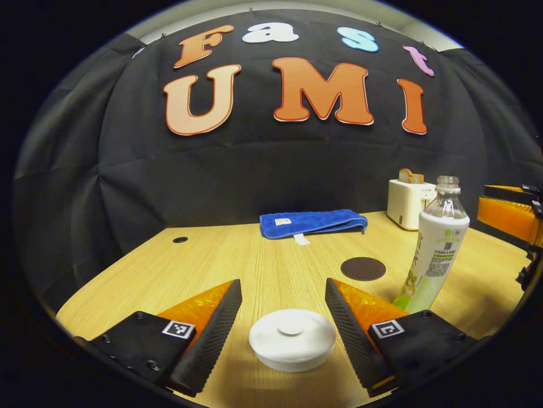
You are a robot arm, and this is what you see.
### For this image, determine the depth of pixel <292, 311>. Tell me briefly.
I'd estimate 16.2 cm.

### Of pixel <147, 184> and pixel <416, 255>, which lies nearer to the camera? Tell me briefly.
Should be pixel <416, 255>.

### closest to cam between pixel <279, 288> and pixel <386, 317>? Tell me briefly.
Pixel <386, 317>, it seems.

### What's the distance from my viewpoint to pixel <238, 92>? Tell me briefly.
51.1 cm or so.

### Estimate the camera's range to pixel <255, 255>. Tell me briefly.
Close to 44.9 cm.

